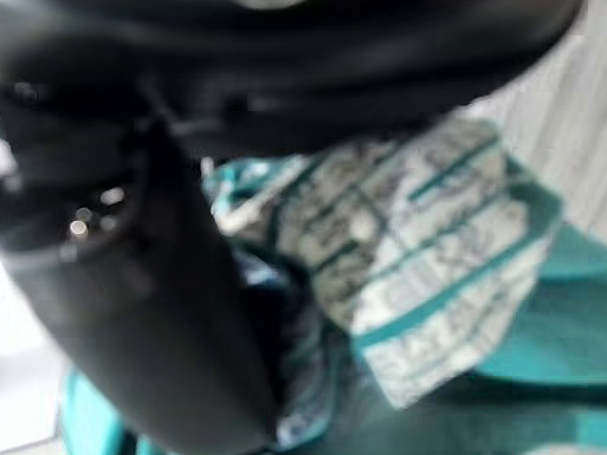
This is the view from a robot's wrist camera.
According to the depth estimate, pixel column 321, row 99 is 0.06 m from the camera.
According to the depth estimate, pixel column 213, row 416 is 0.08 m from the camera.
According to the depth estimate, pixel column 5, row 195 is 0.06 m from the camera.
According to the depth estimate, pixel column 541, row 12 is 0.06 m from the camera.
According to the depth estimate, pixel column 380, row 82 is 0.06 m from the camera.
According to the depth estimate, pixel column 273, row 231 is 0.08 m from the camera.
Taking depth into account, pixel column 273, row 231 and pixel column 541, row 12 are 0.06 m apart.
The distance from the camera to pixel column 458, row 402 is 0.11 m.
